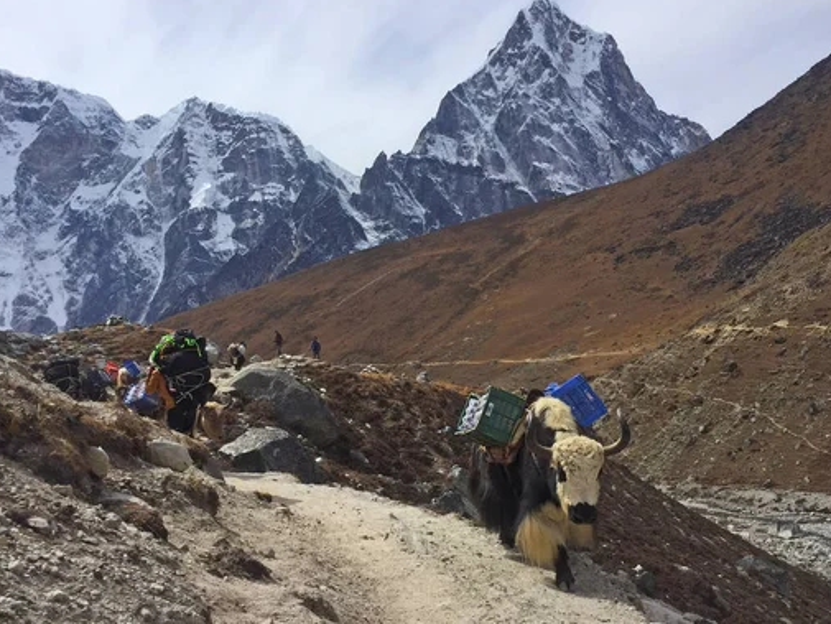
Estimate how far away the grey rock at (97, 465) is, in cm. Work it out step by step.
Edge pixels: (97, 446), (97, 479)
True span ≈ 29.3 cm
Apparent span = 479 - 446 = 33 px
Focal length ≈ 870 px
Depth = focal length · true span / apparent span = 870 · 29.3 / 33 = 772.5 cm
